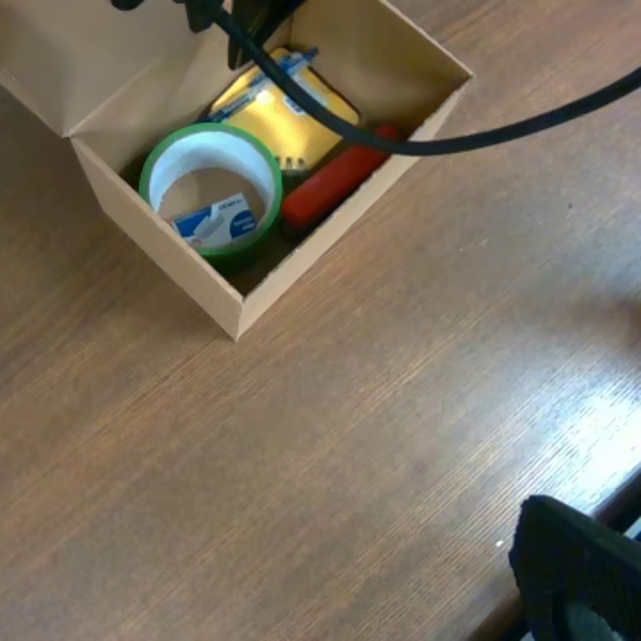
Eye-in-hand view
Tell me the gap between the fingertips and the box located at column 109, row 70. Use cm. 29.9 cm.
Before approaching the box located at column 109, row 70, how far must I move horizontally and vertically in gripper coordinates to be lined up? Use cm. 7.4 cm left, 5.6 cm up.
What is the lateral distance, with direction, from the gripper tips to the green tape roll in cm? 2.1 cm left.
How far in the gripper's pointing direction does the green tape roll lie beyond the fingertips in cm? 32.7 cm.
